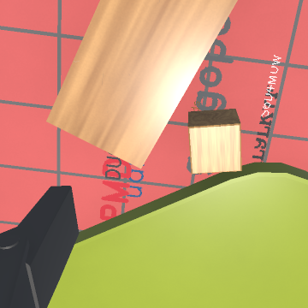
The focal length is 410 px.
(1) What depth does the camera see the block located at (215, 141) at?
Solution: 18.3 centimetres
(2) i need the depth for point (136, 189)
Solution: 22.2 centimetres
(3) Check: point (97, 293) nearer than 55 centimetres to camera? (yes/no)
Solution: Yes
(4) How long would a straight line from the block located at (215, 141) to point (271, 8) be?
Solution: 6.4 centimetres
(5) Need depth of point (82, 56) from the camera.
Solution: 16.0 centimetres
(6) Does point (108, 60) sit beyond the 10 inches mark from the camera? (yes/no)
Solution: No
